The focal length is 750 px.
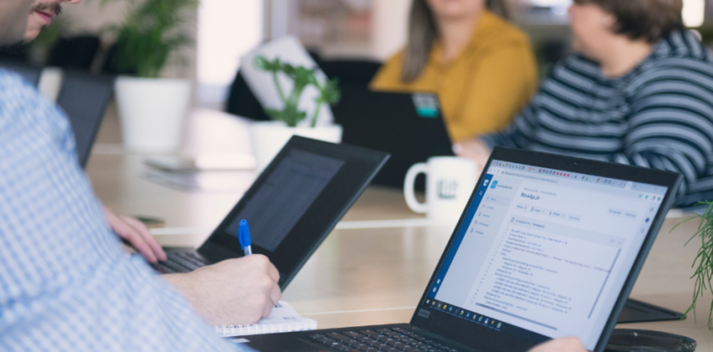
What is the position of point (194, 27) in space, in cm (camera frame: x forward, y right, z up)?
(285, -61, 56)

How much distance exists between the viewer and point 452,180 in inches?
58.8

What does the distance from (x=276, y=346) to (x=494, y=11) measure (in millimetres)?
2264

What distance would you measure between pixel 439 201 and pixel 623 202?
0.85 metres

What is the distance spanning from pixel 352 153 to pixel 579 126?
4.27 ft

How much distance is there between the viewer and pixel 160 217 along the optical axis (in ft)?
4.87

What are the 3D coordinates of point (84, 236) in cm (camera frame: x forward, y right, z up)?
(43, -16, -3)

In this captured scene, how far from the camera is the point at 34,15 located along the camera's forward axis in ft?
3.91

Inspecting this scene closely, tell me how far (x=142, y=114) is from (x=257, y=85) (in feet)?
1.33

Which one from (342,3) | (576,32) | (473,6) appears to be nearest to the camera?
(576,32)

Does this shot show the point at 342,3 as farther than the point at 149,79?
Yes

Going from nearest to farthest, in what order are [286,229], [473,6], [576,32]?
[286,229], [576,32], [473,6]

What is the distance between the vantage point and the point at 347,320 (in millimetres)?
873

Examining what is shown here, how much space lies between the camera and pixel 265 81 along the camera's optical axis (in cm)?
219

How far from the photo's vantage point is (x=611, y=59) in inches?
81.2

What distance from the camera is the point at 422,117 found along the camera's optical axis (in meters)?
1.67

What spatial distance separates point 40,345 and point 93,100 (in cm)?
149

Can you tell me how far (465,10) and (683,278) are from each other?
1.55 metres

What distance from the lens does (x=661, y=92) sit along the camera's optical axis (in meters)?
1.83

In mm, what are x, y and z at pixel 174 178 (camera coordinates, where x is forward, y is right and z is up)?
(1943, -473, -5)

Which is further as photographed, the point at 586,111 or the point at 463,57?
the point at 463,57

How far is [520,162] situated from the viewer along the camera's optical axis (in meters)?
0.77
